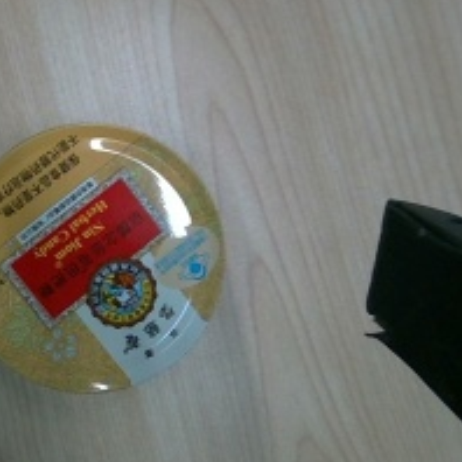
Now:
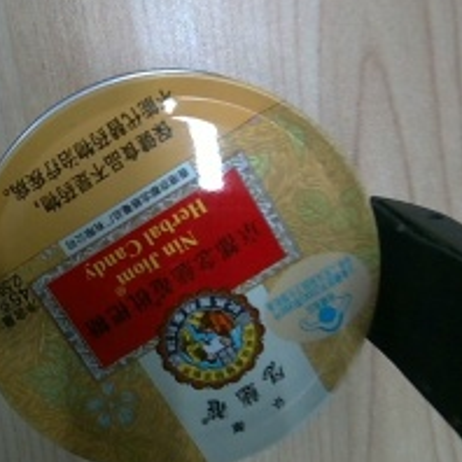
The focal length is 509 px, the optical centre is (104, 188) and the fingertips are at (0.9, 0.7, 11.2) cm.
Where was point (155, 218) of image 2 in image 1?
[75, 215]
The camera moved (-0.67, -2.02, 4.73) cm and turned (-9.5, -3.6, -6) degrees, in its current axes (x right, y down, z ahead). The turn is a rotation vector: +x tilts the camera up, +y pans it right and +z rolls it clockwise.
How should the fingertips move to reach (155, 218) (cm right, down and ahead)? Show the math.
Same point in image 1: (75, 215)
Lens distortion: small
Without the rotation = (75, 215) rotated by (9.5, 3.6, 6) degrees = (109, 129)
Parallax in y = 129 - 218 = -89 px
Pixels from centre = 129 - 188 = -59 px
Depth = (focal length * move down - pixels from centre * move ahead) / parallax = (509 * (-2.02) - (-59) * 4.73) / (-89) = (-1028.18 - (-279.07)) / (-89) = -749.11 / (-89) = 8.4 cm
Right of the camera = (x - centre x) * depth / focal length = (155 - 104) * 8.4 / 509 = 0.8 cm
Down from the camera = (y - centre y) * depth / focal length = (218 - 188) * 8.4 / 509 = 0.5 cm
From the fingertips = (right, down, depth) - fingertips = (0.8, 0.5, 8.4) - (0.9, 0.7, 11.2) = (-0.1, -0.2, -2.8) cm
Between the fingers? maybe
